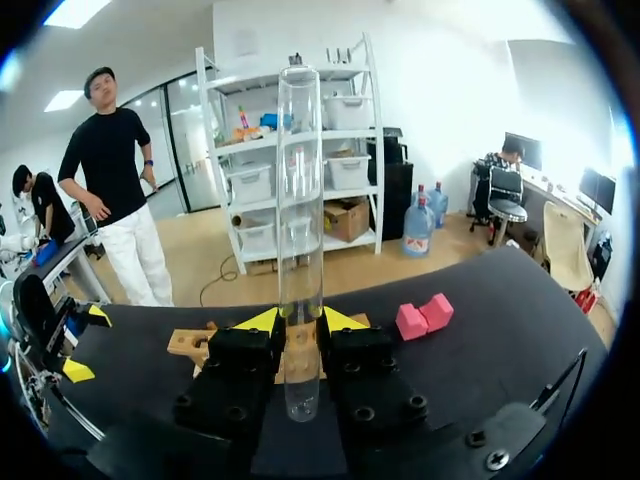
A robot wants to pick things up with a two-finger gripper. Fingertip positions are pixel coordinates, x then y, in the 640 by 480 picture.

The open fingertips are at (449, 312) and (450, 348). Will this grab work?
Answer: No

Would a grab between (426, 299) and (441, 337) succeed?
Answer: Yes

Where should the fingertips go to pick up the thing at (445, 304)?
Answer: [[419, 305], [434, 334]]

